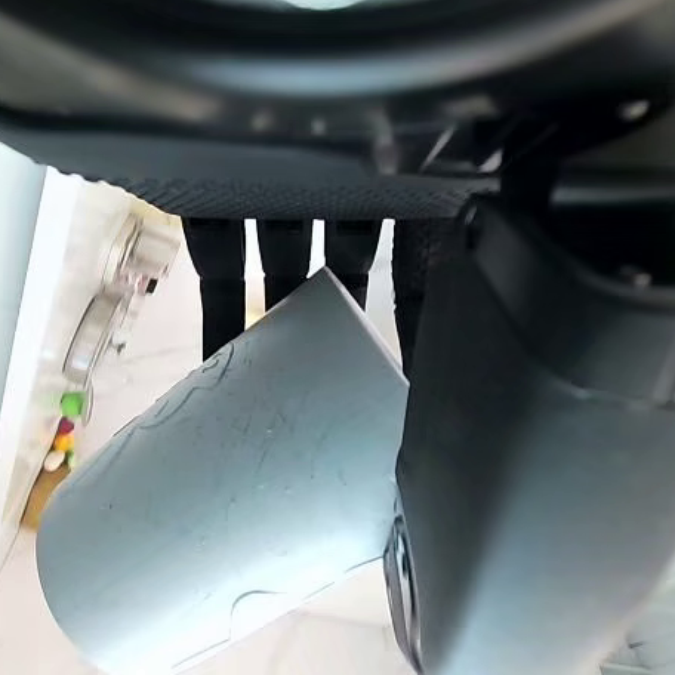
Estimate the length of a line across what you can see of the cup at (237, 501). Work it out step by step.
Physical span ≈ 5.4 cm
Opposite edges: (157, 401), (311, 594)
Span in pixels = √((311 − 157)² + (594 − 401)²) = 247 px
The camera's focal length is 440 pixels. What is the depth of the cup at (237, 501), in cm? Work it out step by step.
Depth = focal length × physical span / span in pixels = 440 × 5.4 / 247 = 9.6 cm
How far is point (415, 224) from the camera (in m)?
0.108
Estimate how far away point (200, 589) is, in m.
0.091
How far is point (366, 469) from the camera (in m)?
0.083
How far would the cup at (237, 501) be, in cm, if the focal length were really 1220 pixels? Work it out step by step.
Depth = focal length × physical span / span in pixels = 1220 × 5.4 / 247 = 26.7 cm
